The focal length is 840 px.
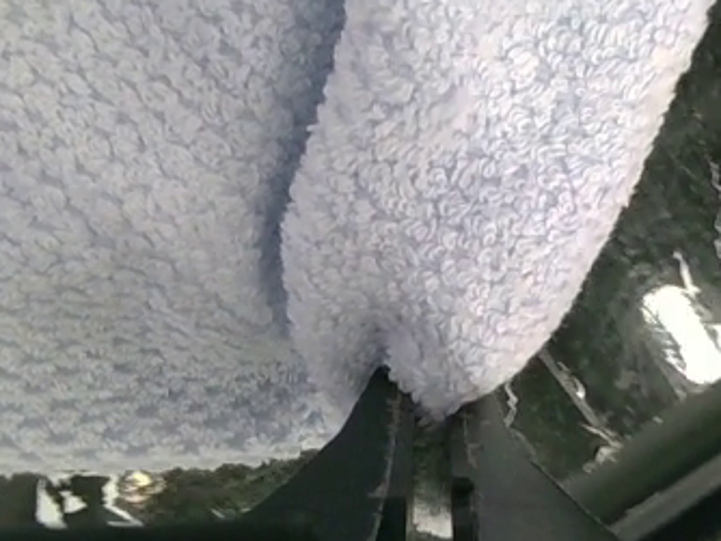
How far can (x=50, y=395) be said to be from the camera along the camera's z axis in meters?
0.135

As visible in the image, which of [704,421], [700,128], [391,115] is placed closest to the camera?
[391,115]

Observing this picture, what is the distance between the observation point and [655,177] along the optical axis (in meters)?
0.148

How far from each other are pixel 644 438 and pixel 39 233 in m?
0.126

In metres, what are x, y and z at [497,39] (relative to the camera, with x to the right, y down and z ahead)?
(0.018, -0.031, 0.110)

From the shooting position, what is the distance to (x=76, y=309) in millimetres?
131

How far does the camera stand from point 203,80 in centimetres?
12.1

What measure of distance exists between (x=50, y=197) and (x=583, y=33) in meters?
0.077

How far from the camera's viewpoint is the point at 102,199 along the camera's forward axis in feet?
0.407

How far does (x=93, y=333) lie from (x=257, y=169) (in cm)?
3.6

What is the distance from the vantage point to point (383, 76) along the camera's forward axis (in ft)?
0.376

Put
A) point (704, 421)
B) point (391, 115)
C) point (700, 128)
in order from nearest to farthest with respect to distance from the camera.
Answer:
point (391, 115), point (700, 128), point (704, 421)

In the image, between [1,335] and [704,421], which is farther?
[704,421]

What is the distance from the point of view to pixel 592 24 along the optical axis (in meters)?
0.109

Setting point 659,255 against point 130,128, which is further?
point 659,255

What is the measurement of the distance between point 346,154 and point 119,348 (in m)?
0.048

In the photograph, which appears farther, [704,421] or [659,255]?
[704,421]

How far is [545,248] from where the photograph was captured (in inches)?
4.81

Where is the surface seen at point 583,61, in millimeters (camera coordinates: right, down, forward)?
(30, -28, 111)

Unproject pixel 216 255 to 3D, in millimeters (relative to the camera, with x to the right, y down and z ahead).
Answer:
(-22, -2, 131)

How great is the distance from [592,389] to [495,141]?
74 millimetres

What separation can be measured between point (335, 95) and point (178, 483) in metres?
0.088

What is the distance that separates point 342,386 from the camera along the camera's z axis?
0.444 ft
